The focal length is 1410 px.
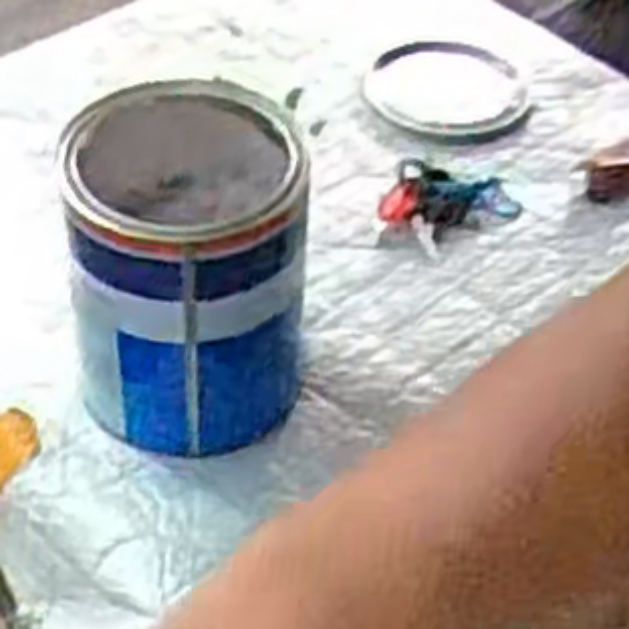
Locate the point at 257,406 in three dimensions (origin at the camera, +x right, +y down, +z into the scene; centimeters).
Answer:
(-4.2, 6.7, 103.4)

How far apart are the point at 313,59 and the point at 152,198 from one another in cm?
40.0

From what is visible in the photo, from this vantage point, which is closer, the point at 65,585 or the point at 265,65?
the point at 65,585

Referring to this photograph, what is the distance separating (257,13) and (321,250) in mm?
361

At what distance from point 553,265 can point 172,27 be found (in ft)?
1.552

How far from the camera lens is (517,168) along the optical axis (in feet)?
4.221

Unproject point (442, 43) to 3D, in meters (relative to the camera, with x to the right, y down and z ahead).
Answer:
(0.124, -0.264, 1.436)

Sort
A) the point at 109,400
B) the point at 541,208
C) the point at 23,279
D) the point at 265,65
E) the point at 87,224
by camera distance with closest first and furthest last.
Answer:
the point at 87,224 → the point at 109,400 → the point at 23,279 → the point at 541,208 → the point at 265,65

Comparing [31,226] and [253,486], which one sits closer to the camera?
[253,486]

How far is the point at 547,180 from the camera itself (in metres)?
1.269

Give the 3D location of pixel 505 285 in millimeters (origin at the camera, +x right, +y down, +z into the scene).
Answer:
(153, -23, 1163)

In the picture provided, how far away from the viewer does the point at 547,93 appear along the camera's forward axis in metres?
1.392

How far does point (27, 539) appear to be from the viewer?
1.004 meters

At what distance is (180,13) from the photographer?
142.1 centimetres

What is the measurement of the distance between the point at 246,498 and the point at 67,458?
0.140m

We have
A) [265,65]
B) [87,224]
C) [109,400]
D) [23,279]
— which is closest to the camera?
[87,224]

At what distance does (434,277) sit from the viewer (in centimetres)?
116.3

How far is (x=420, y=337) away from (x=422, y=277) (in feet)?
0.224

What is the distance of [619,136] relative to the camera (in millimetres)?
1333

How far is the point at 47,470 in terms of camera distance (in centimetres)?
99.9

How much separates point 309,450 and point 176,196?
0.698 feet

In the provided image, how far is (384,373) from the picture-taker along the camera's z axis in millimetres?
1079

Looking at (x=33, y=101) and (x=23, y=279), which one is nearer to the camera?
(x=23, y=279)
